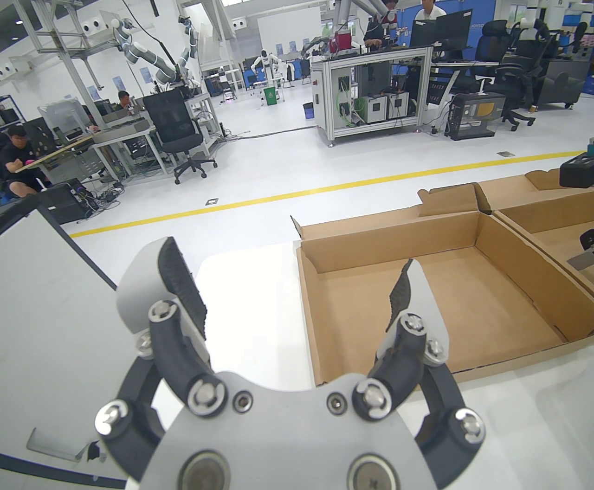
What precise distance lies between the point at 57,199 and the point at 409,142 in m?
4.200

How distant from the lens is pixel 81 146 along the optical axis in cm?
292.5

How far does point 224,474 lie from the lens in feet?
0.151

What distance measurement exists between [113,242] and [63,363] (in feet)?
6.794

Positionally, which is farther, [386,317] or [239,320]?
[239,320]

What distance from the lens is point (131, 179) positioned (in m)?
3.330

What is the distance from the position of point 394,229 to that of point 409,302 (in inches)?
12.43

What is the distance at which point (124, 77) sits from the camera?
3560mm

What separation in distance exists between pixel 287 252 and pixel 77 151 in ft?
12.995

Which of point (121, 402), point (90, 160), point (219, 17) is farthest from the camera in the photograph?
point (219, 17)

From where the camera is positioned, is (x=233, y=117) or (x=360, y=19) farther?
(x=233, y=117)

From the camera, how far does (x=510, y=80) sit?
8.004 ft

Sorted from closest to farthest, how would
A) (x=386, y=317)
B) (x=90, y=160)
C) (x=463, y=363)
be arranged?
(x=463, y=363)
(x=386, y=317)
(x=90, y=160)

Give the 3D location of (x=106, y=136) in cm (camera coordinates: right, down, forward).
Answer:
(-248.3, -152.1, 285.7)

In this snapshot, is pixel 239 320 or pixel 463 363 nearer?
pixel 463 363

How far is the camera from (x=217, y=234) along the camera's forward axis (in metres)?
1.824

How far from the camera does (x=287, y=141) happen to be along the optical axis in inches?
130.69

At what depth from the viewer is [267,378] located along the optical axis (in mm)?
290

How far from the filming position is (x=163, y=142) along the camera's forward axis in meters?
2.702

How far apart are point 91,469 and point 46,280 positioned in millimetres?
340

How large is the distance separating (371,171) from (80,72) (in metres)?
4.695

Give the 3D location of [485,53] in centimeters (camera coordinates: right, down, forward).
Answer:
(280.5, -279.8, 281.3)

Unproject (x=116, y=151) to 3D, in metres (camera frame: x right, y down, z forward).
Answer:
(-2.592, -1.441, 3.185)
